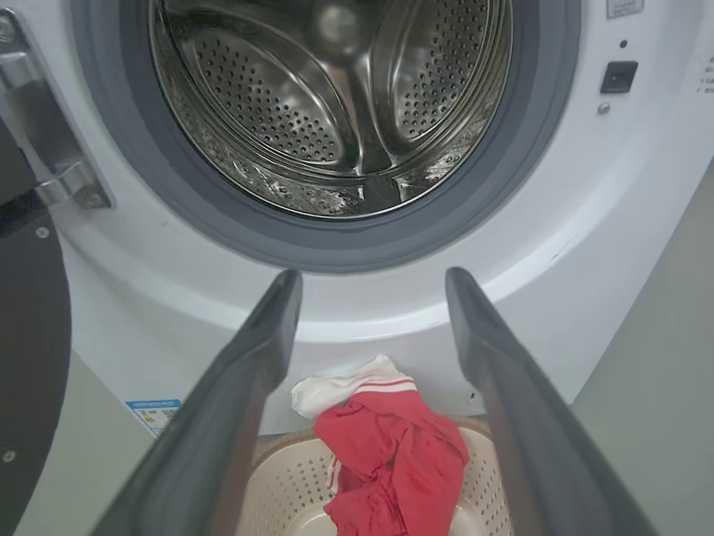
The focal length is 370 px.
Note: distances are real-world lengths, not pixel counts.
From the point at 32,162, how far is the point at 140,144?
0.07 meters

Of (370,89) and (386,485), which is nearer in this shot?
(386,485)

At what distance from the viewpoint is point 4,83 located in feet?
0.74

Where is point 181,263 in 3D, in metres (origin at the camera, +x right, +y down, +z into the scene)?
(-0.166, -0.005, 0.356)

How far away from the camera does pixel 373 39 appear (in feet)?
1.87

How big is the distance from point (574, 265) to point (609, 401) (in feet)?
1.20

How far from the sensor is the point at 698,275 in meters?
0.74

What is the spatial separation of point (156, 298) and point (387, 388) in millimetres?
256

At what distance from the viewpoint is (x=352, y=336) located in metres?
0.41

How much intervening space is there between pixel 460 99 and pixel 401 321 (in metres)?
0.45

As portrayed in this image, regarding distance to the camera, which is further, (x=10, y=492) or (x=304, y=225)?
(x=304, y=225)

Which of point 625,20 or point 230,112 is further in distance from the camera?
point 230,112

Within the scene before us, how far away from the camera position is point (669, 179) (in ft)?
0.92

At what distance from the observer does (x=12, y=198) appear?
239 mm

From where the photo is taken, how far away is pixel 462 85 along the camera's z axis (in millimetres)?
621

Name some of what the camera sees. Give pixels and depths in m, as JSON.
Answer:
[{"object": "clothes", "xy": [384, 454], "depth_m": 0.397}, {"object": "drum", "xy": [332, 105], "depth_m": 0.633}]

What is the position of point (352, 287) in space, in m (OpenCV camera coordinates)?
(-0.006, 0.021, 0.382)

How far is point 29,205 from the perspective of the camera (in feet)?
0.82
